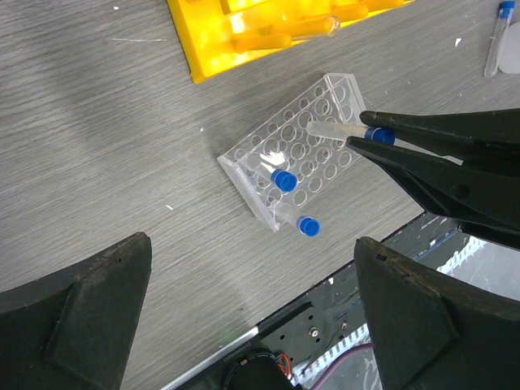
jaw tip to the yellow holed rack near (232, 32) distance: 18 cm.
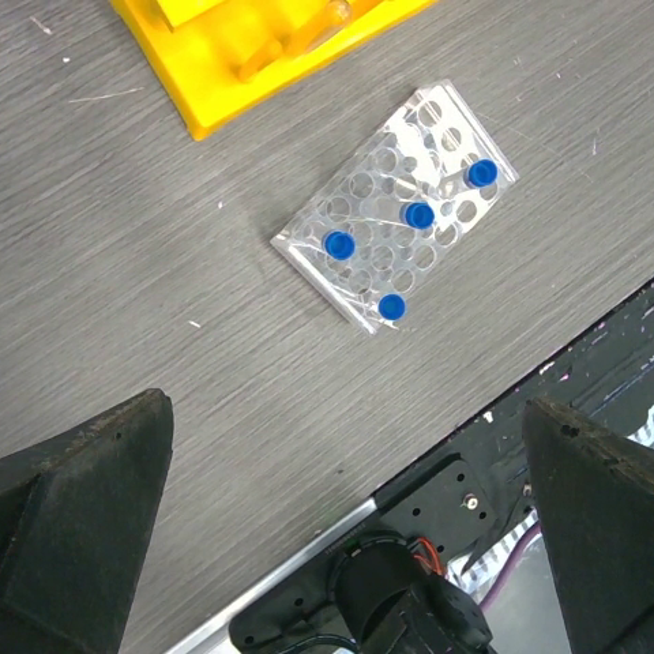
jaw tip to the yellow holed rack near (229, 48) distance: 23 cm.
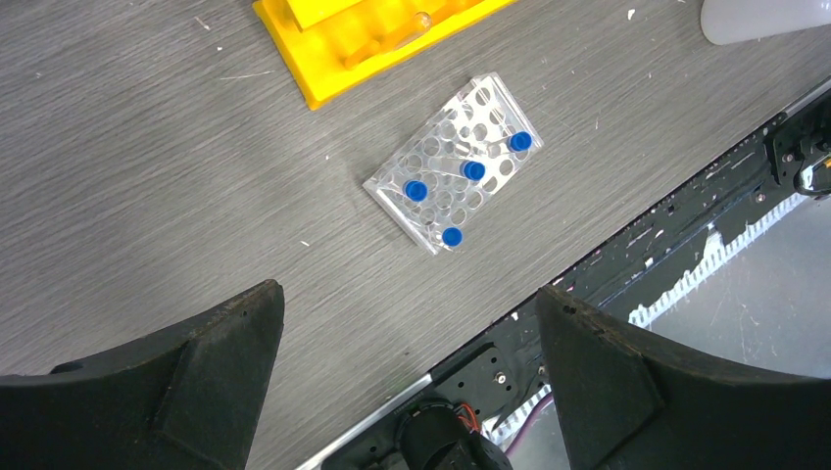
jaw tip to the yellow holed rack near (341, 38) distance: 22 cm.
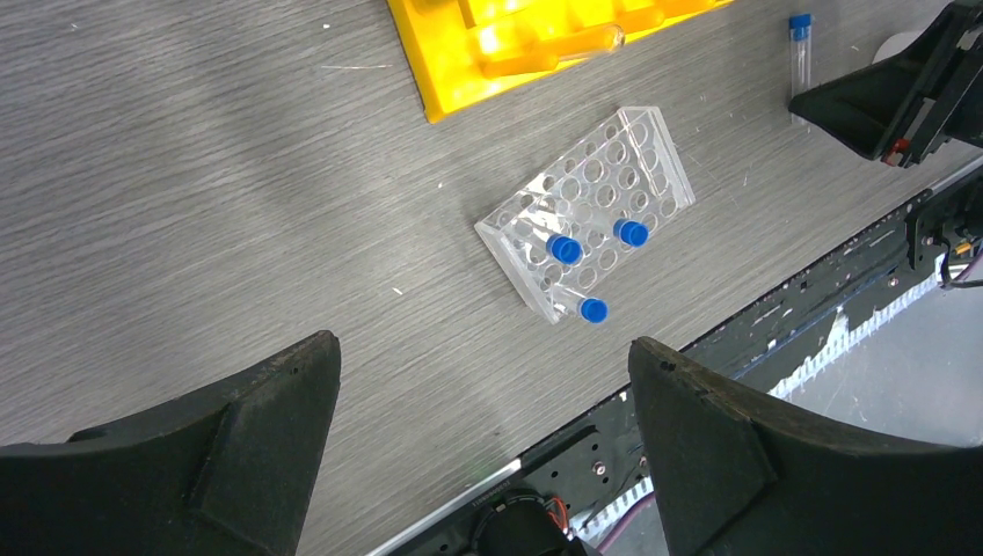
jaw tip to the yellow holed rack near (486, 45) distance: 19 cm.
